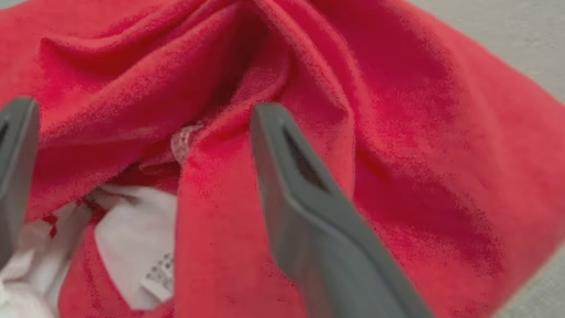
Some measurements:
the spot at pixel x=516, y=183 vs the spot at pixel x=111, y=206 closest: spot at pixel x=516, y=183
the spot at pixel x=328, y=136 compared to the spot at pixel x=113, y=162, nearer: spot at pixel x=328, y=136
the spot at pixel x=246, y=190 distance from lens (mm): 130
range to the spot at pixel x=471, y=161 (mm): 133
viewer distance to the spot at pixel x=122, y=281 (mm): 150
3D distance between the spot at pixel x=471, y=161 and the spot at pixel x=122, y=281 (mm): 94
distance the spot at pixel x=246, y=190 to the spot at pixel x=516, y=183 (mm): 61
